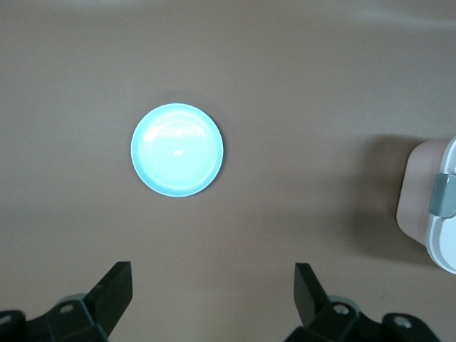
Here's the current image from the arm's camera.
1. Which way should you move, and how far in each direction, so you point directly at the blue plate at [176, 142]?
0.099 m to the left, 0.092 m up.
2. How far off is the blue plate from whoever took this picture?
Approx. 0.558 m.
